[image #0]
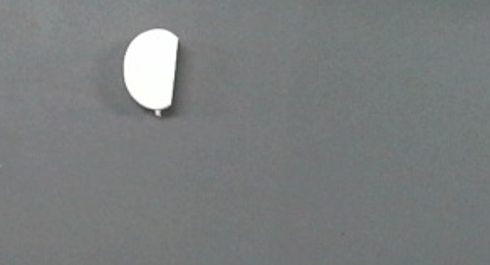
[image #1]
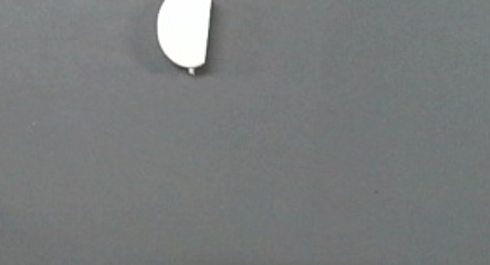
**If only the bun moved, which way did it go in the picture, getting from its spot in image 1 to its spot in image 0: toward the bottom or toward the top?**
Toward the bottom

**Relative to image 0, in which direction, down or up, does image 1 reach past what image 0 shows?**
Down

